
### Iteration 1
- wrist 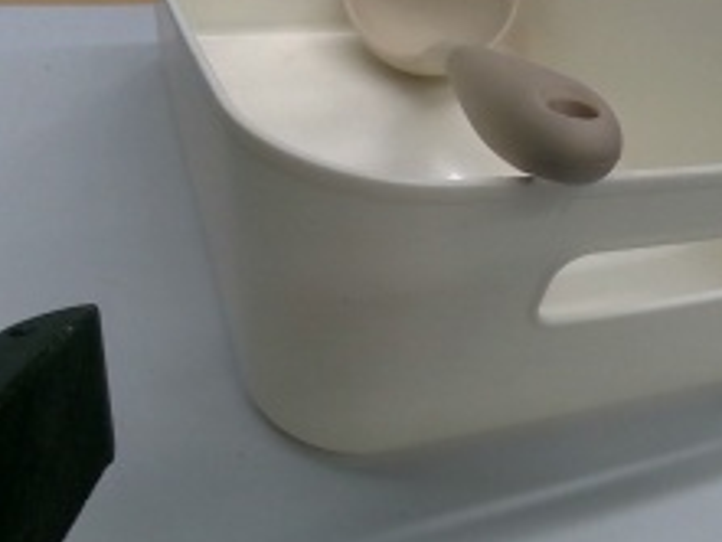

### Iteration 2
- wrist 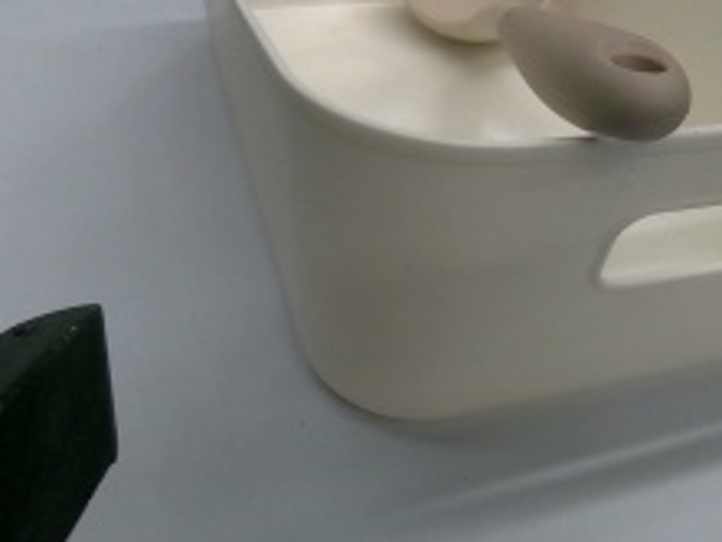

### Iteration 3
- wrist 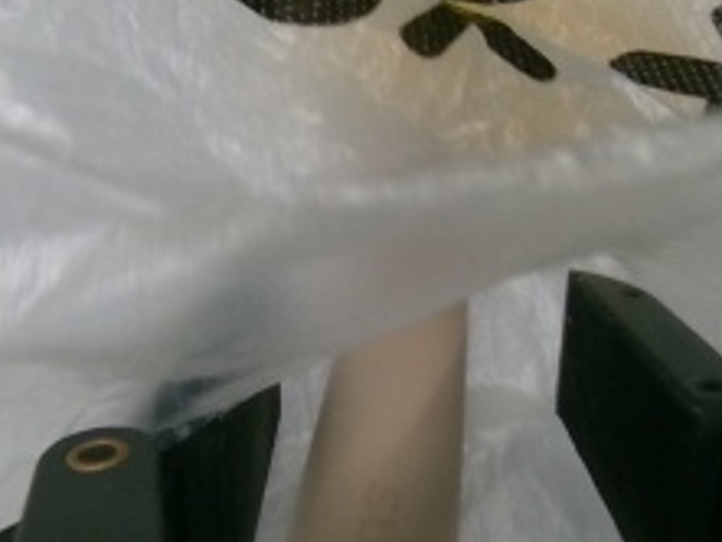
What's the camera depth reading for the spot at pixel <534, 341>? 11.1 cm
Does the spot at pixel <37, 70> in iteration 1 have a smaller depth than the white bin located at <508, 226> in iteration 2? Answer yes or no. no
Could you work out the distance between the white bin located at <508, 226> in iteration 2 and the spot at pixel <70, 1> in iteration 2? 31.4 cm
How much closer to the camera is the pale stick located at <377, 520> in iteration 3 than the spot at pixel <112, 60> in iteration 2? 25.1 cm
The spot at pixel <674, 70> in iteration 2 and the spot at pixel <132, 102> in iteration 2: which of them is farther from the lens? the spot at pixel <132, 102> in iteration 2
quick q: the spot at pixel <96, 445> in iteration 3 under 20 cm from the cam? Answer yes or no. yes
